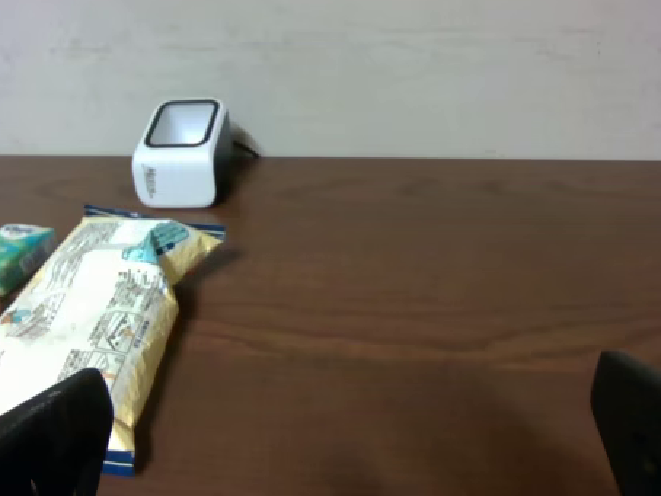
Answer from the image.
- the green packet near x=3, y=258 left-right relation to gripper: left
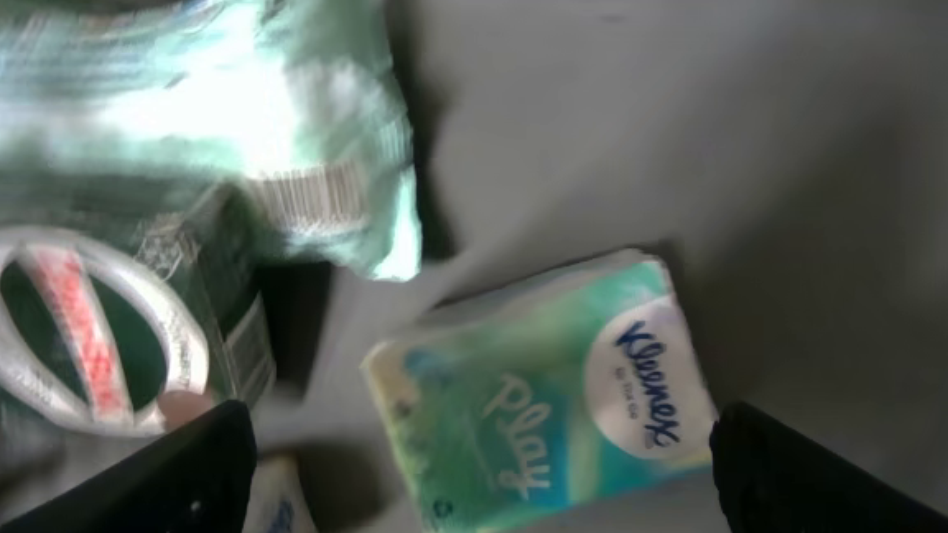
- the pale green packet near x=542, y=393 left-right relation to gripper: right
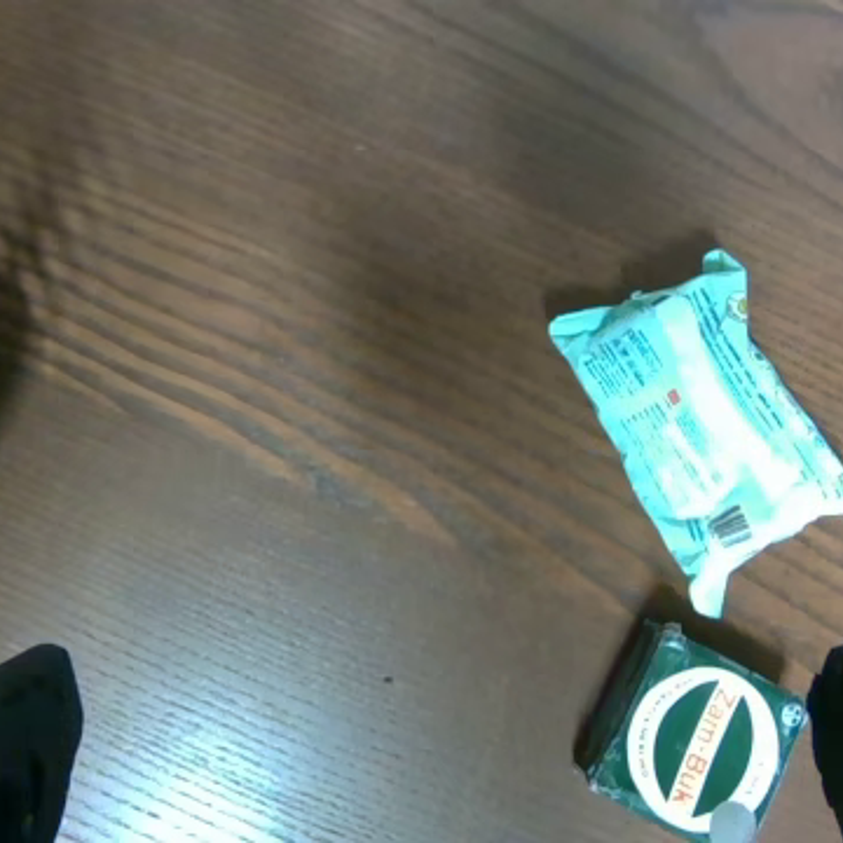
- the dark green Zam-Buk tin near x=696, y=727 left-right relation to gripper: right
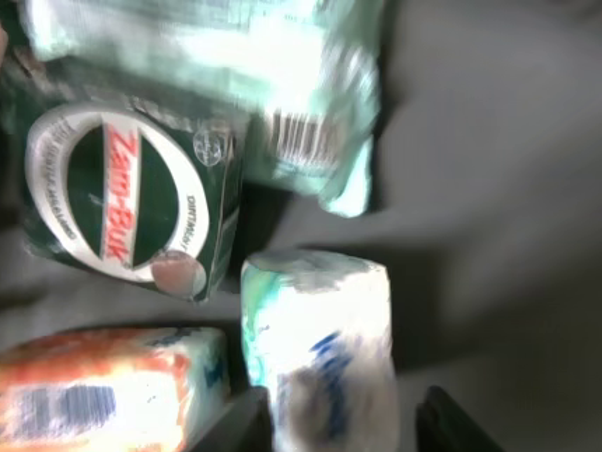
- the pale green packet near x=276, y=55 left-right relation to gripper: left
